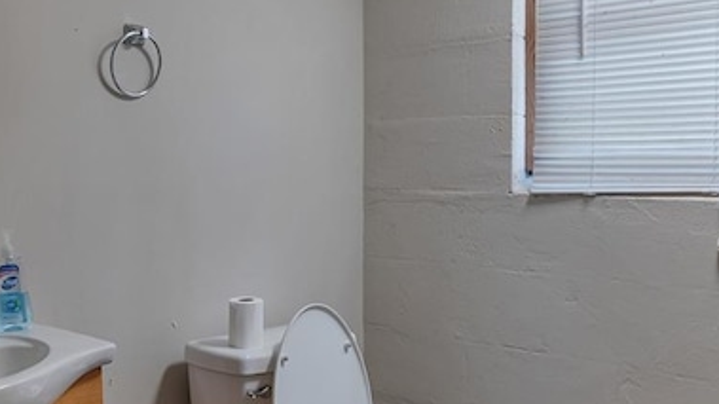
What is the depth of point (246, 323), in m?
2.16
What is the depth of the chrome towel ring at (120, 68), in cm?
208.2
